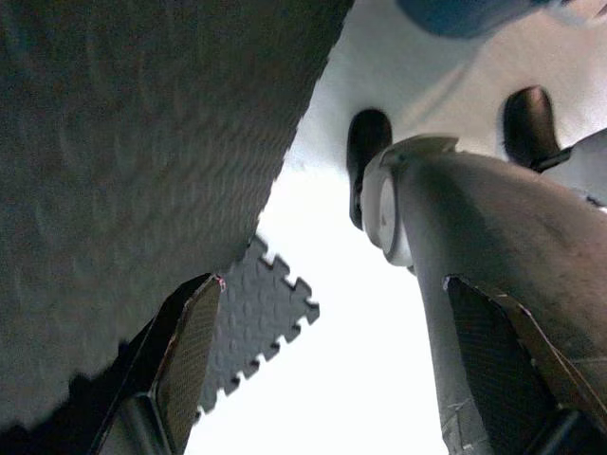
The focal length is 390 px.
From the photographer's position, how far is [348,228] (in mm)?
650

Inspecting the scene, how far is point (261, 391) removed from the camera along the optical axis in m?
0.753

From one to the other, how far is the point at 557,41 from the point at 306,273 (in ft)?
1.700

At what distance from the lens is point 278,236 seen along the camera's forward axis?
664 mm

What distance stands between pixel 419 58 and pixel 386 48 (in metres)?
0.052

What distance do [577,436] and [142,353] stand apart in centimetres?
7.9

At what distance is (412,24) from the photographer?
570 millimetres

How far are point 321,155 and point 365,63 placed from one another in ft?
0.505

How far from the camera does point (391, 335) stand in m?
0.692

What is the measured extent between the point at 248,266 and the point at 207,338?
1.925 ft

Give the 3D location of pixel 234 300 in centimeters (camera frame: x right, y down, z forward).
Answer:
(-13.0, 13.3, 70.1)

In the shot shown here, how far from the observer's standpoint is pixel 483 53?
0.571 metres

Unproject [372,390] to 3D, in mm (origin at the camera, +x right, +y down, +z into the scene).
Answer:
(123, 308, 726)

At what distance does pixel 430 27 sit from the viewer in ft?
1.786

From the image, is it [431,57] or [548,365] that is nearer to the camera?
[548,365]

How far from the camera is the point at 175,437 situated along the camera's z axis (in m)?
0.079

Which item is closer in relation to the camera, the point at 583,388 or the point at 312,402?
the point at 583,388

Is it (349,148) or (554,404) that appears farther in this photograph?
(349,148)

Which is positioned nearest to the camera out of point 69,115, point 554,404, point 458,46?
point 554,404

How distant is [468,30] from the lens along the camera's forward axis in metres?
0.516

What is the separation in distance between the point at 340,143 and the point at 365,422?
0.530 metres

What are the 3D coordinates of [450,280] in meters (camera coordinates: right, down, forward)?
(0.043, 0.016, 0.116)

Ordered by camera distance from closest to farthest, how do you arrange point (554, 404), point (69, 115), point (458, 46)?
point (554, 404)
point (69, 115)
point (458, 46)
